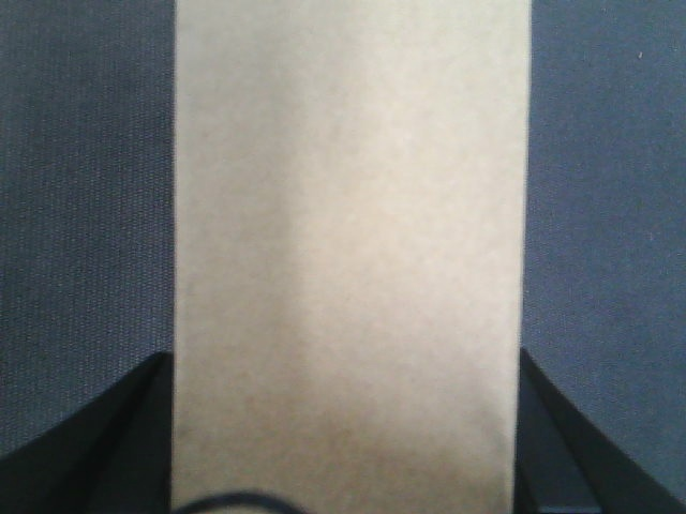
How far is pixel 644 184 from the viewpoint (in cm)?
32.9

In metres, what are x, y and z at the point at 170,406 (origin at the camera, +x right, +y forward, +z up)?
(-0.026, 0.084, -0.027)

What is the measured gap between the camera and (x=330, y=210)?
7.7 cm

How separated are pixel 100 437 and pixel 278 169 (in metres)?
0.046

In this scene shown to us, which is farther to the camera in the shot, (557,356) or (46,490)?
(557,356)

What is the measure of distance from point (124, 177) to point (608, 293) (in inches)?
10.83

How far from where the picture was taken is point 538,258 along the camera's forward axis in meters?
0.304

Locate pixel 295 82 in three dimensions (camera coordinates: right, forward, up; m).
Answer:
(-0.006, 0.078, 0.022)

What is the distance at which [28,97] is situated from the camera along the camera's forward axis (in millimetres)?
248

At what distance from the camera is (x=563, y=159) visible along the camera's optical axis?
1.035ft

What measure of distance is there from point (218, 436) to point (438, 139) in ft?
0.174

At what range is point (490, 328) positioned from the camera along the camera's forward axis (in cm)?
7.8

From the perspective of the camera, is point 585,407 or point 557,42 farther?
point 557,42

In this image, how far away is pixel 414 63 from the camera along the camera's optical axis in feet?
0.256

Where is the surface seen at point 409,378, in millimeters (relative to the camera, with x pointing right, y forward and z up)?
(11, 76, -20)

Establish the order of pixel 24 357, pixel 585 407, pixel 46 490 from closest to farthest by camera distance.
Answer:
1. pixel 46 490
2. pixel 24 357
3. pixel 585 407

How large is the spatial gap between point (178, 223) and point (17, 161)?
0.684 feet

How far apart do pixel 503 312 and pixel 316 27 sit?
0.050 meters

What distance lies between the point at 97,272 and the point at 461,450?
0.714ft

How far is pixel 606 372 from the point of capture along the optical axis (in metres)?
0.307

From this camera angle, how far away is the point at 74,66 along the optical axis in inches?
10.00

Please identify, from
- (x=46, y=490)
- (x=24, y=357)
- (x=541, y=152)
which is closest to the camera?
(x=46, y=490)

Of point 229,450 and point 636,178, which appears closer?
point 229,450
